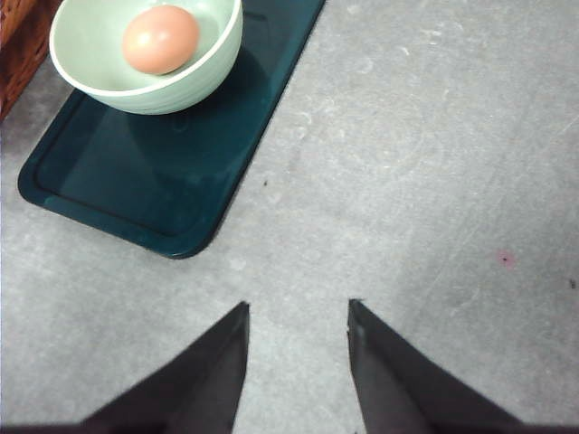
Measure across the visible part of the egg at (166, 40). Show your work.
Physical size: about 5.4 cm
Edges: (123, 40), (197, 40)
Apparent size = 197 - 123 = 74 px
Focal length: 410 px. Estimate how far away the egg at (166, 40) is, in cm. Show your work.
Distance from the camera = focal length * physical size / apparent size = 410 * 5.4 / 74 = 29.9 cm
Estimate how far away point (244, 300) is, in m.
0.258
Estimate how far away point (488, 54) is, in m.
0.295
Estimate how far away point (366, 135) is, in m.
0.286
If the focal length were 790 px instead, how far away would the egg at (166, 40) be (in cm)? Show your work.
Distance from the camera = focal length * physical size / apparent size = 790 * 5.4 / 74 = 57.6 cm
